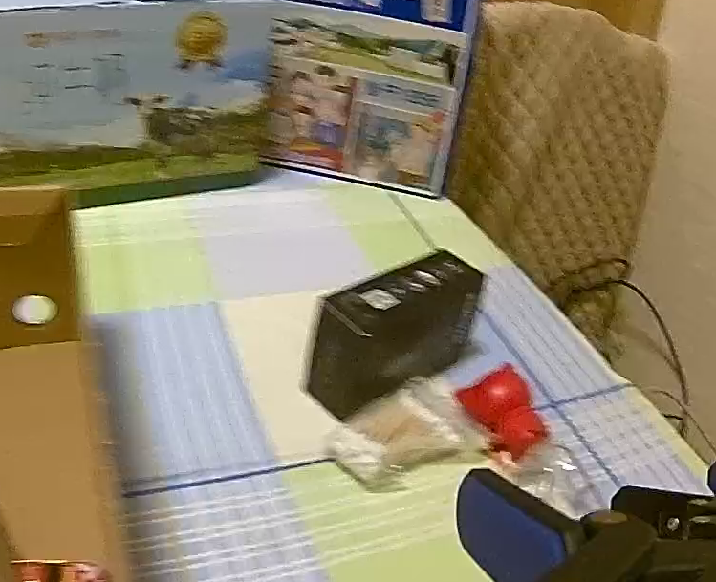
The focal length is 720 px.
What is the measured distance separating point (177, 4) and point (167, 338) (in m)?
0.289

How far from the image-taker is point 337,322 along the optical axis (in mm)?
442

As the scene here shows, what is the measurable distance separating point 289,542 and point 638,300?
0.903 meters

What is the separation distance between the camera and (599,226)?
1.054 meters

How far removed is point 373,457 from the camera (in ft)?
1.396

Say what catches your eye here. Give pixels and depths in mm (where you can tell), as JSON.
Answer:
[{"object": "black box", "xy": [393, 322], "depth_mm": 448}, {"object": "small toy car", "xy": [63, 580], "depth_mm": 310}, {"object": "snack packet", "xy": [393, 437], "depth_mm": 442}, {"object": "red toy", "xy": [503, 413], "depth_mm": 469}, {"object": "open cardboard box", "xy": [54, 260]}]

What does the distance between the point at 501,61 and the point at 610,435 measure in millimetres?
503

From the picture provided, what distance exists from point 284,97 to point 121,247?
0.801ft

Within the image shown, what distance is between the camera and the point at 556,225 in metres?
1.004

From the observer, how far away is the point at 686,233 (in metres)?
1.023

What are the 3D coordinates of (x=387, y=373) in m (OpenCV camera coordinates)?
(0.020, 0.054, 0.474)

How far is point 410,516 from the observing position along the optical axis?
0.419 m

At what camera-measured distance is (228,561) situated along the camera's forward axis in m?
0.367

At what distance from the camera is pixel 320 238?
2.167 feet

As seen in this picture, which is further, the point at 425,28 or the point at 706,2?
the point at 706,2

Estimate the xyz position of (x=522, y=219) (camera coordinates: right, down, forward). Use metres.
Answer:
(0.229, -0.098, 0.966)

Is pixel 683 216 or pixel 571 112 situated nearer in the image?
pixel 571 112

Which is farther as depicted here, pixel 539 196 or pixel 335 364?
pixel 539 196
